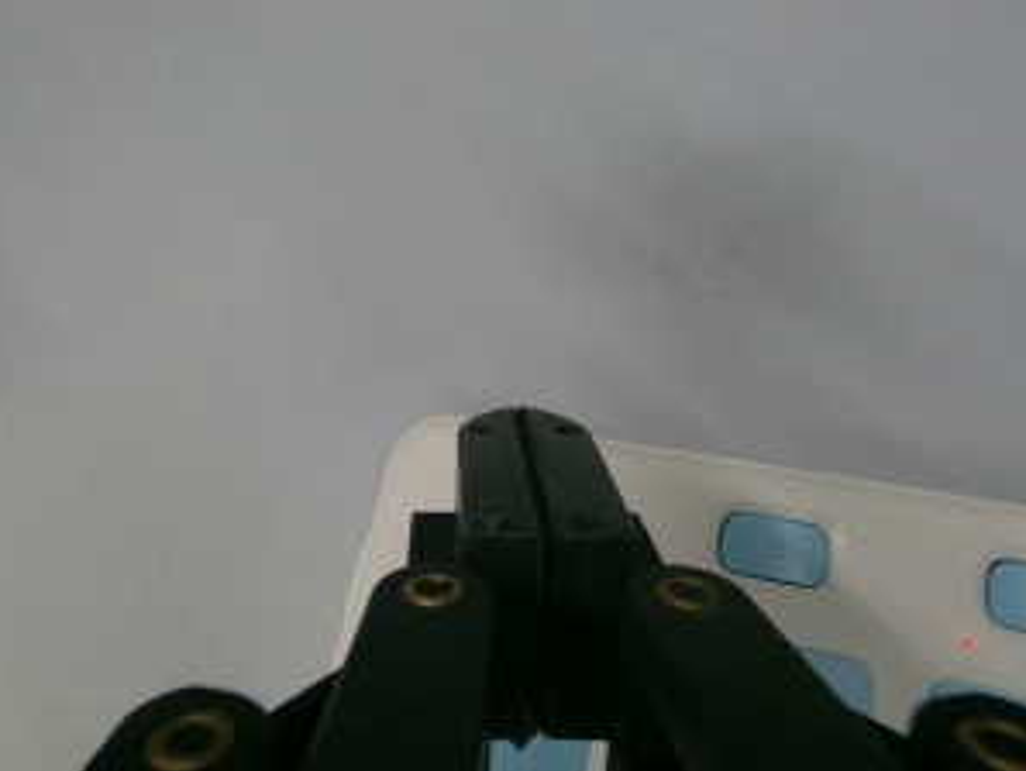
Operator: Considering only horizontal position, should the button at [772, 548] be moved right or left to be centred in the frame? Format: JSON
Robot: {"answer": "left"}
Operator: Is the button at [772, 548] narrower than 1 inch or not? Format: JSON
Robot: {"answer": true}
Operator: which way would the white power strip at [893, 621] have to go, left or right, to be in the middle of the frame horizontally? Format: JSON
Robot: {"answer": "left"}
